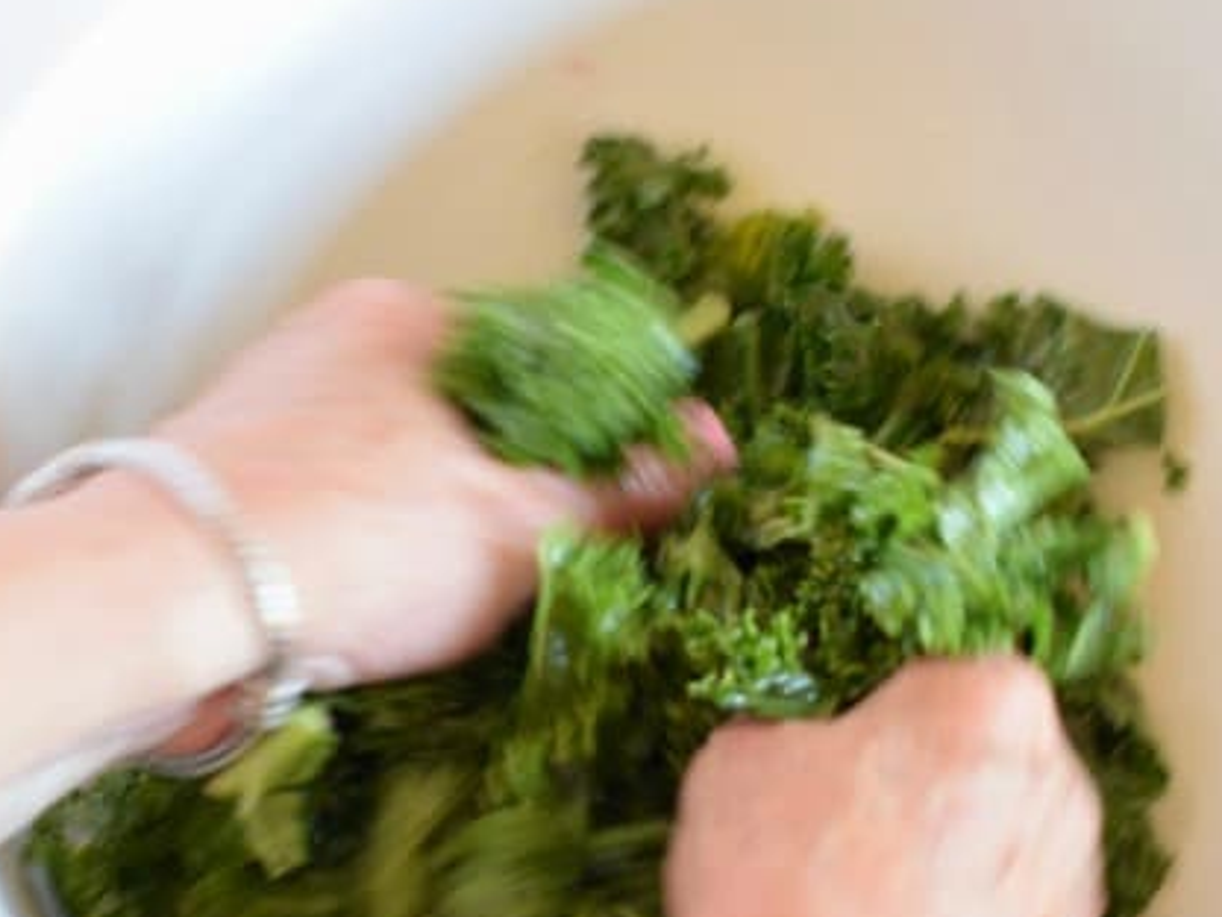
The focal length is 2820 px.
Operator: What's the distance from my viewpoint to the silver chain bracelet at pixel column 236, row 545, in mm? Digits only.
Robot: 519
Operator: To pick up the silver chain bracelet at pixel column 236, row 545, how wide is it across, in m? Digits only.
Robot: 0.061
